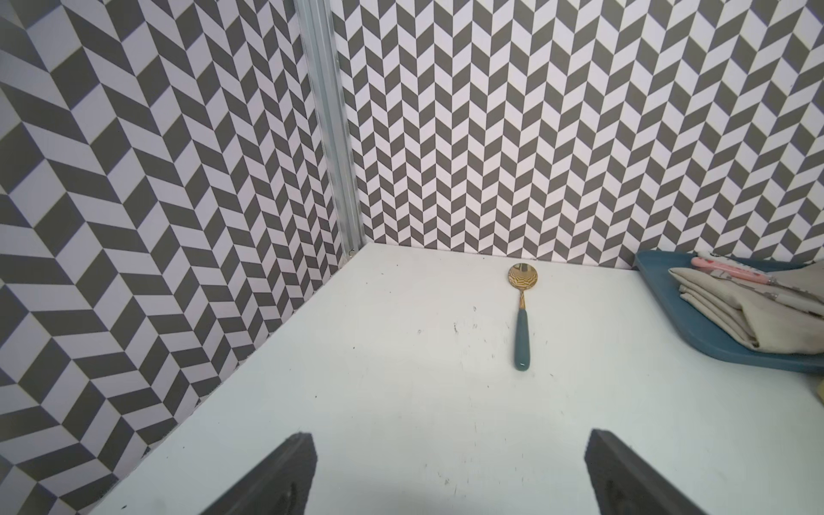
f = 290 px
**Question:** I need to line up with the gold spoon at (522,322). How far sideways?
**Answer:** Best guess: 98 millimeters to the right.

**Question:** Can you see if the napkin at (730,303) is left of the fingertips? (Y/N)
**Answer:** N.

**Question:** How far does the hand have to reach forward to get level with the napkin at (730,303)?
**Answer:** Roughly 208 millimeters.

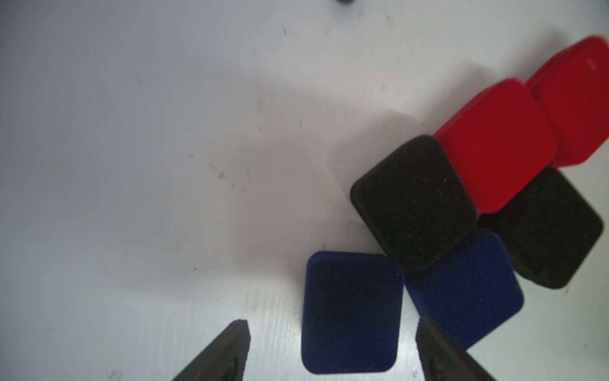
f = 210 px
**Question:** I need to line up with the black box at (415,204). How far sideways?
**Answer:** Best guess: 52 millimeters to the right.

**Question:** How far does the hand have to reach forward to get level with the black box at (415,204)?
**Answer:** Roughly 42 millimeters.

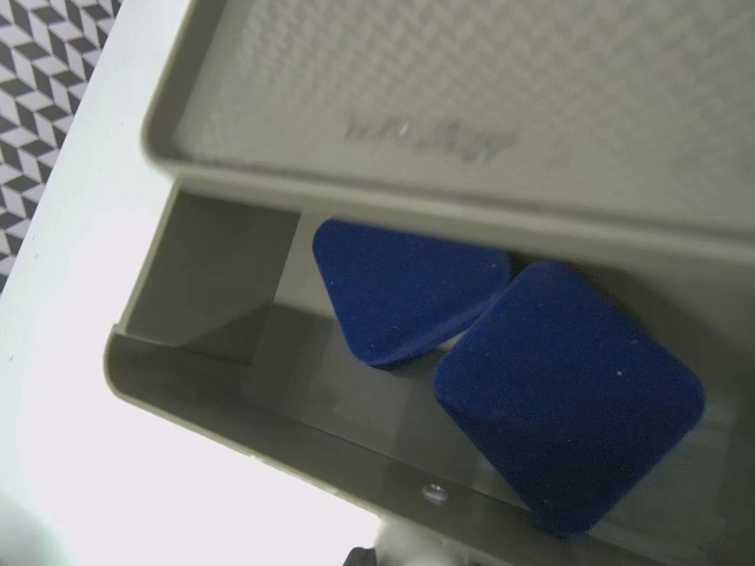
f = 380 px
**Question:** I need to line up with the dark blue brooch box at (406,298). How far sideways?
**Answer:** Best guess: 2 millimeters to the left.

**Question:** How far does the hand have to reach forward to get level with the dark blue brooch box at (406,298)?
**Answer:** Roughly 63 millimeters.

